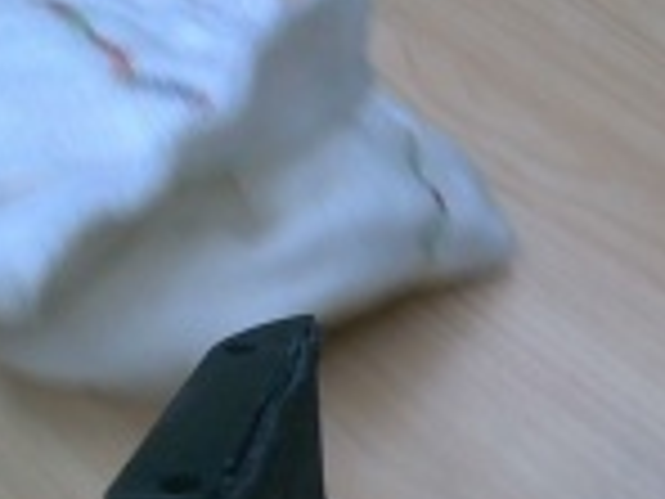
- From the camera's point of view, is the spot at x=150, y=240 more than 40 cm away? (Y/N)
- N
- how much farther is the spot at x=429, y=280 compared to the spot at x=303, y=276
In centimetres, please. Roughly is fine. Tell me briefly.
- 3 cm farther.
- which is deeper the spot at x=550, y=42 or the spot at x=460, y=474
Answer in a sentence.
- The spot at x=550, y=42 is the farther one.
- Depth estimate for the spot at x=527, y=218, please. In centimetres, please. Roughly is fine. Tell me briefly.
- 25 cm or so.
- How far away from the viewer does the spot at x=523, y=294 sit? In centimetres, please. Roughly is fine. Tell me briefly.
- Somewhere near 23 cm.
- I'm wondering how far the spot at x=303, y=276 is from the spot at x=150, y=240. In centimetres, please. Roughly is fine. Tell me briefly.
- Approximately 3 cm.
